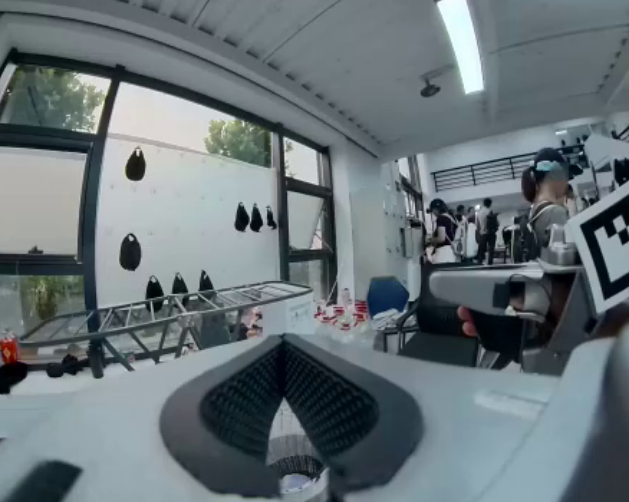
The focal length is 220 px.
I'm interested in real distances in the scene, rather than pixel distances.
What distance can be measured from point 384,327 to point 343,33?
8.112 feet

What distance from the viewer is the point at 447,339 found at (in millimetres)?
1449

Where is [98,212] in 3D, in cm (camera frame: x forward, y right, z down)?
(96.9, -138.8, -22.1)

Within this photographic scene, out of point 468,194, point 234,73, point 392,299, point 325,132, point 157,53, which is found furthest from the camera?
point 468,194

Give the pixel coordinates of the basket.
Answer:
[303,471]

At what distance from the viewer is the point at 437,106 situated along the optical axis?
2336mm

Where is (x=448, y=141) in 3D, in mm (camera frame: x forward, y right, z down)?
(2883, 2106, -1603)

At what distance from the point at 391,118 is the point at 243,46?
6.990 ft

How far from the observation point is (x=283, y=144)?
221.3cm

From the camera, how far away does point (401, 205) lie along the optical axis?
298.5 centimetres

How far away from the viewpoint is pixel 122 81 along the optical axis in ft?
3.055

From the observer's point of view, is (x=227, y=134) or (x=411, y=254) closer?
(x=227, y=134)

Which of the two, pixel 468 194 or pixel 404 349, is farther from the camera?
pixel 468 194

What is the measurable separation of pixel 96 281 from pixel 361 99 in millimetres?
3095

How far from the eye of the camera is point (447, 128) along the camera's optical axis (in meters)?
2.847

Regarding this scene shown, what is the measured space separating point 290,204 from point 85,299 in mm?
2063

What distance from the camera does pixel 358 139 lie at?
287.7cm

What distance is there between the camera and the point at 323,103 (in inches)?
86.41
